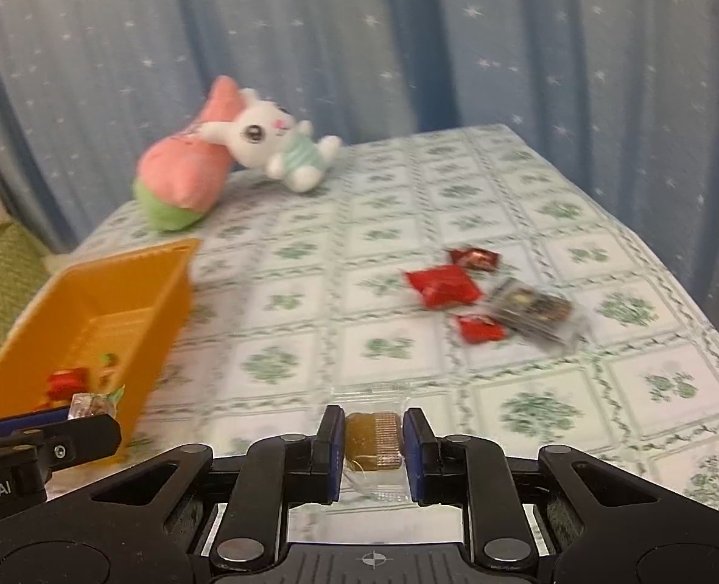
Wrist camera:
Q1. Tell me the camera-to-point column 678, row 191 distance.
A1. Approximately 73 centimeters.

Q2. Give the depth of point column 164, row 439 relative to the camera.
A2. Depth: 33 centimeters.

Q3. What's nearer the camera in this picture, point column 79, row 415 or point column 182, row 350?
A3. Point column 79, row 415 is in front.

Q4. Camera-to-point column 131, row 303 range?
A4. About 49 centimeters from the camera.

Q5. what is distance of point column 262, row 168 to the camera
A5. About 63 centimeters from the camera.

